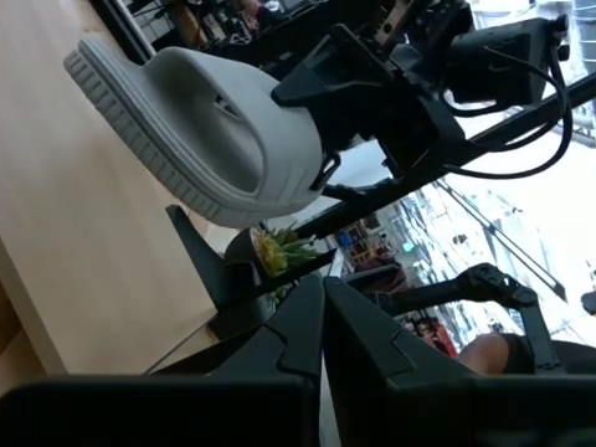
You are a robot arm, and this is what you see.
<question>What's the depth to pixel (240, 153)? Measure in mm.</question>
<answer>237 mm</answer>
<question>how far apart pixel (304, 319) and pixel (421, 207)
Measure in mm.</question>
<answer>4374 mm</answer>
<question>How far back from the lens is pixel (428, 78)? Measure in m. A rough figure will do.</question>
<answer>0.31 m</answer>
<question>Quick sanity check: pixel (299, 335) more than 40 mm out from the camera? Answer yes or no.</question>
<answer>Yes</answer>
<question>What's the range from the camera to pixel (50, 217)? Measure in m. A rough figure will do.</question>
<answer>0.25 m</answer>
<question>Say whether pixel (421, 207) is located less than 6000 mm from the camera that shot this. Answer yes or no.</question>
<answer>Yes</answer>
